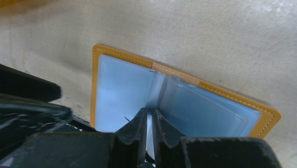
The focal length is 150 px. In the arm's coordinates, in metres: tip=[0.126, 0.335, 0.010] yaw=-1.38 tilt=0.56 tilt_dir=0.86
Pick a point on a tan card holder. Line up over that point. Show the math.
Tan card holder: at (119, 52)
Spot straight below the gripper: (151, 110)
Gap right in the image ~ -0.030 m
Gap up in the image ~ 0.057 m
Image right, in the arm's axes = (cos(yaw), sin(yaw)) = (cos(-1.38), sin(-1.38)) = (0.190, -0.982)
Image up, in the arm's axes = (-sin(yaw), cos(yaw)) = (0.982, 0.190)
Move = gap right * image right + gap up * image up = -0.030 * (0.190, -0.982) + 0.057 * (0.982, 0.190) = (0.050, 0.040) m
Target = tip + move = (0.126, 0.335) + (0.050, 0.040) = (0.176, 0.375) m
Length of the move = sqrt(0.050**2 + 0.040**2) = 0.064 m
Lined up before moving (within 0.02 m)? 0.064 >= 0.02, so no
